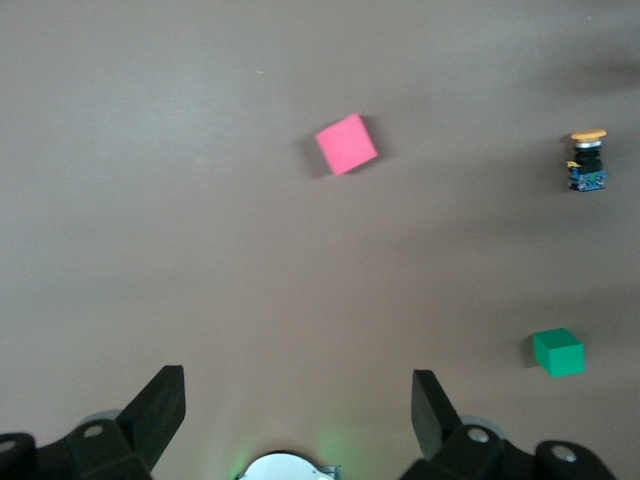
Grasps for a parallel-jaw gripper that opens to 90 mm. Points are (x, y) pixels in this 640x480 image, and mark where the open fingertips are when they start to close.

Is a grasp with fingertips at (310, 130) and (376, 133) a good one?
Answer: Yes

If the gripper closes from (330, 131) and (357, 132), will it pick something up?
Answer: No

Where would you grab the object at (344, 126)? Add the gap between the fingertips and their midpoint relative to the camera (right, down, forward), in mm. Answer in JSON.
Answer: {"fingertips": [[319, 158], [372, 130]], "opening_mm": 80, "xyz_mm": [31, -134, 523]}

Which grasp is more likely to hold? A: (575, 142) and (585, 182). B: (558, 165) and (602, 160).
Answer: B

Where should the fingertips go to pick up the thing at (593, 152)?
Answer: [[554, 146], [610, 172]]

